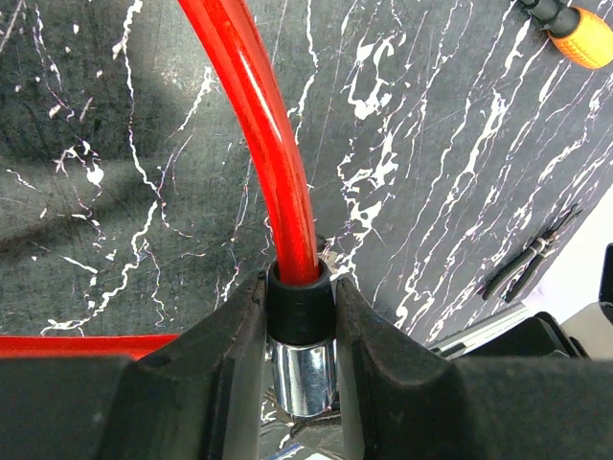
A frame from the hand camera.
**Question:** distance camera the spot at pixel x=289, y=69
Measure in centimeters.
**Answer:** 17.9 centimeters

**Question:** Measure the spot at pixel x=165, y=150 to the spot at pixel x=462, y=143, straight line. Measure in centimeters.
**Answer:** 21.0 centimeters

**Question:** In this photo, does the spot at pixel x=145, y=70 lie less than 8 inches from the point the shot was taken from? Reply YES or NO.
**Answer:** YES

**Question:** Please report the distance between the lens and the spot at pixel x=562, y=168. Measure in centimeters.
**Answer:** 43.2 centimeters

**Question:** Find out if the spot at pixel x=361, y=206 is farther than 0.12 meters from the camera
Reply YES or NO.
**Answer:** YES

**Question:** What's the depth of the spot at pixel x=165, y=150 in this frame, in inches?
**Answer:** 6.7 inches

